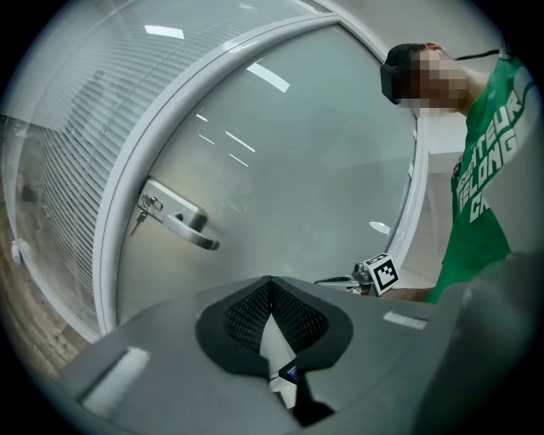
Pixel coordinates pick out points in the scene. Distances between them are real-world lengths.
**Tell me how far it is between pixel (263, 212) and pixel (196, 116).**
That's roughly 27.7cm.

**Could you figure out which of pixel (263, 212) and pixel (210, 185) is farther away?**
It would be pixel (263, 212).

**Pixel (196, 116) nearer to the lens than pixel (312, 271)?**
Yep.

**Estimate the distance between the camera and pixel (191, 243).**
Close to 26.7cm.

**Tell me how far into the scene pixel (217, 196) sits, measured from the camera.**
Depth: 27.0cm.

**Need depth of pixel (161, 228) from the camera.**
Roughly 23.9cm.

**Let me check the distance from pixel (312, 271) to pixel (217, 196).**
I get 34.3cm.

